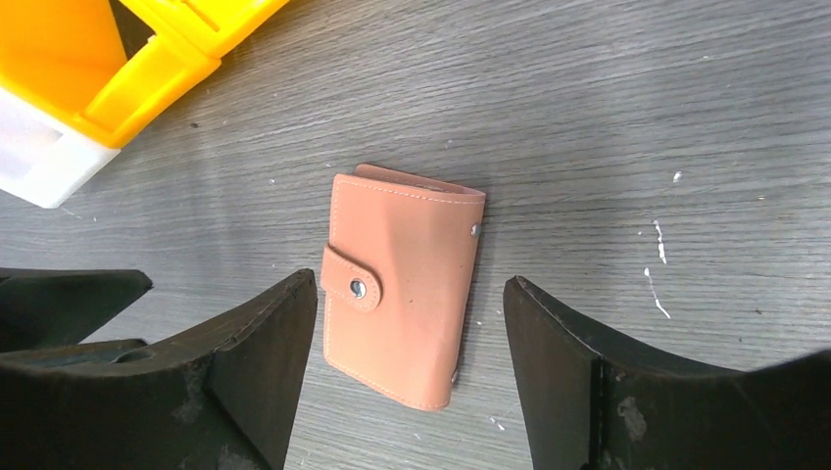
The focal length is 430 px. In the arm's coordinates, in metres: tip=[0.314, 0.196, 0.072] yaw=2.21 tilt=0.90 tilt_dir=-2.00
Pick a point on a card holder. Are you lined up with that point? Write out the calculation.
Card holder: pixel (405, 224)
Going straight down, the gripper lands at: (458, 265)
Error right in the picture ≈ -0.024 m
Error up in the picture ≈ 0.016 m
Picture right, in the arm's axes = (cos(yaw), sin(yaw)) = (cos(2.21), sin(2.21)) = (-0.597, 0.803)
Picture up, in the arm's axes = (-sin(yaw), cos(yaw)) = (-0.803, -0.597)
Move = error right × picture right + error up × picture up = -0.024 × (-0.597, 0.803) + 0.016 × (-0.803, -0.597) = (0.001, -0.029) m
Target = tip + move = (0.314, 0.196) + (0.001, -0.029) = (0.315, 0.167) m
Length of the move = √(0.001² + (-0.029)²) = 0.029 m
Lined up (within 0.02 m)? 0.029 ≥ 0.02, so no
